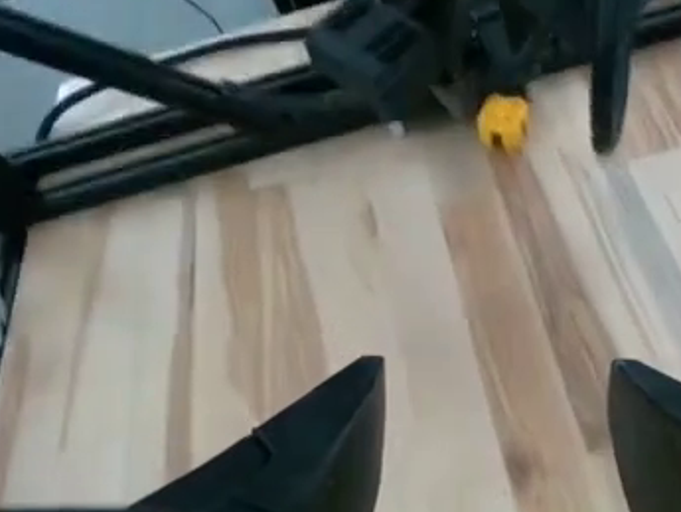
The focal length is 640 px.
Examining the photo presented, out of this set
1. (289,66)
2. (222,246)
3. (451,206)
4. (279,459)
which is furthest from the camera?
(289,66)

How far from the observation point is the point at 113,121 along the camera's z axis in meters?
0.566

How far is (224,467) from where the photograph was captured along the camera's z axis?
0.069 meters

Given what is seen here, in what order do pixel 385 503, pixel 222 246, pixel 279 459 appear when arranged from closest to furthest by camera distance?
1. pixel 279 459
2. pixel 385 503
3. pixel 222 246

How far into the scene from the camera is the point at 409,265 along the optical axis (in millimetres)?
421

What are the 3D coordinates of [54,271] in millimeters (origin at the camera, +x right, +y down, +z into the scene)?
(-211, 12, 519)

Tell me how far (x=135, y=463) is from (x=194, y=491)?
0.367 meters

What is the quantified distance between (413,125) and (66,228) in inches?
11.20

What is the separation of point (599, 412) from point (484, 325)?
0.085m

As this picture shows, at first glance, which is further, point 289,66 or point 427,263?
point 289,66

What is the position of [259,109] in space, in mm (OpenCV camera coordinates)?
(-57, -107, 489)

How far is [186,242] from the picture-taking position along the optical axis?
496mm

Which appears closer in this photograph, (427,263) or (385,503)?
(385,503)

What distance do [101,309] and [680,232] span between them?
39.4cm

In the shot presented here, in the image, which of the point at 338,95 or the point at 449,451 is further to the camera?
the point at 338,95

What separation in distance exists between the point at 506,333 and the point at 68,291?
0.321 m

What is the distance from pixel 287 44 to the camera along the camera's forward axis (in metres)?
0.596

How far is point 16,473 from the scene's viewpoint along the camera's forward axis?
423 mm

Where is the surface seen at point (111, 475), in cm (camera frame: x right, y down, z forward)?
(-13.3, 13.0, 40.1)

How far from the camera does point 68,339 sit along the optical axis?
0.474 m

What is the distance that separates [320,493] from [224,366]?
36.2 cm

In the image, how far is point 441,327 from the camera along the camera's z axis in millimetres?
388

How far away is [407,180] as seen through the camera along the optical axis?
1.527 feet
